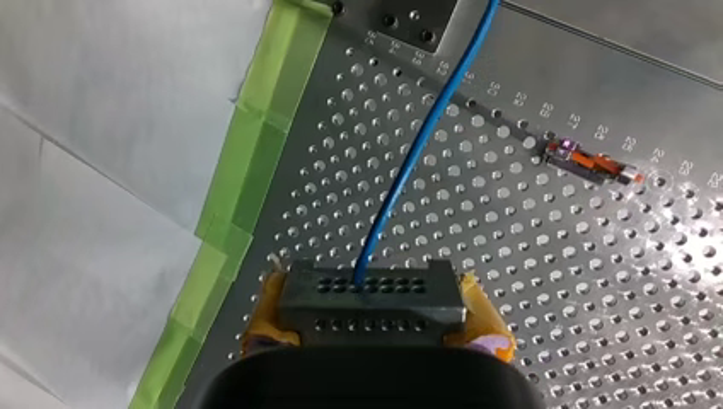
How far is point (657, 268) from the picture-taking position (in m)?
0.363

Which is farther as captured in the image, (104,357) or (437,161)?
(104,357)

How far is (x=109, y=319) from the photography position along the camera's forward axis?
495 millimetres

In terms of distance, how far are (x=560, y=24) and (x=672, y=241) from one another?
0.555 feet

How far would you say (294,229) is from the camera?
0.428m

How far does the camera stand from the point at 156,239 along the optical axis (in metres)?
0.465

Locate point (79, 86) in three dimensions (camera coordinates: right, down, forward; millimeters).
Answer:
(-257, -120, 467)

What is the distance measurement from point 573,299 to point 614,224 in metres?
0.062

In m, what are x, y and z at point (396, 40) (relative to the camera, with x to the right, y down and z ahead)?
(0.024, -0.132, 0.380)

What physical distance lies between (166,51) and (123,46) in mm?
43

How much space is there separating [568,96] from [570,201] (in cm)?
7.5

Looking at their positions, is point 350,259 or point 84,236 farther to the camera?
point 84,236

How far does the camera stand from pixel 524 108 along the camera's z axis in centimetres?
37.0

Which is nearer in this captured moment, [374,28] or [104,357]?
[374,28]

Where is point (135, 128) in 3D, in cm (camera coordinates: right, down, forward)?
(-20.1, -8.0, 45.5)

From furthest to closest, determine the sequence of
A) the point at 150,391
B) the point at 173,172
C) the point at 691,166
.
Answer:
the point at 150,391 → the point at 173,172 → the point at 691,166

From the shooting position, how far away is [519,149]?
1.228 feet

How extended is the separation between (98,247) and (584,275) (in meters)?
0.427

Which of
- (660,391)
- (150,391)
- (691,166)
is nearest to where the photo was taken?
(691,166)

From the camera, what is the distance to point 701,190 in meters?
0.349

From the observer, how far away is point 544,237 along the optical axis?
1.246 ft

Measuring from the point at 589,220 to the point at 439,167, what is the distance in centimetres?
11.4

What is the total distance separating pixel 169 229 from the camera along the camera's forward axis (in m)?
0.460
